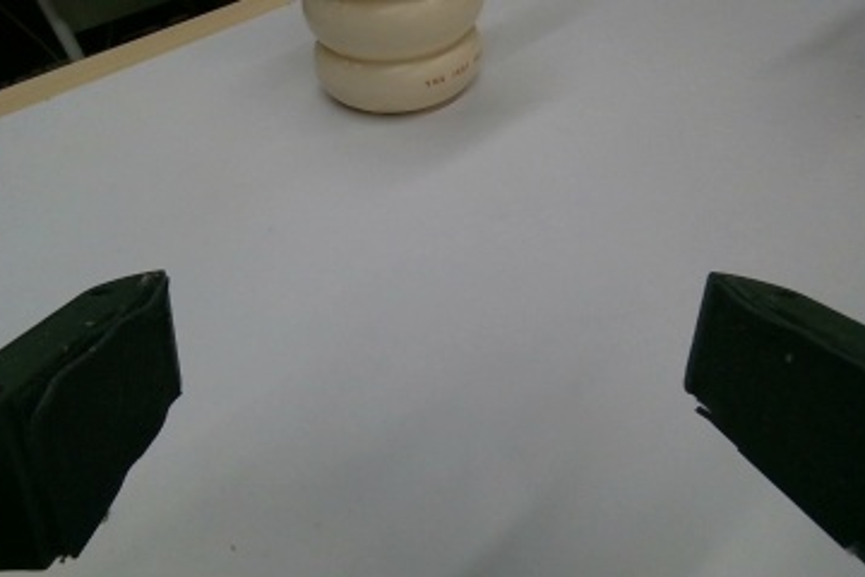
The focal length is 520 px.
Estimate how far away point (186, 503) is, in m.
0.169
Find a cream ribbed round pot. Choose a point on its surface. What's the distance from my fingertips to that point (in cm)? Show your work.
Where the fingertips would meet: pixel (443, 297), depth ~ 11.2 cm
Cream ribbed round pot: pixel (397, 51), depth ~ 27.4 cm
Ahead = object depth - fingertip depth = 27.4 - 11.2 = 16.2 cm
Right of the fingertips ~ -0.9 cm
Down from the fingertips ~ -12.7 cm
Straight-line distance = sqrt(ahead**2 + right**2 + down**2) = sqrt(16.2**2 + (-0.9)**2 + (-12.7)**2) = 20.6 cm
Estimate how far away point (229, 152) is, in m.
0.297
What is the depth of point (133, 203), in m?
0.274
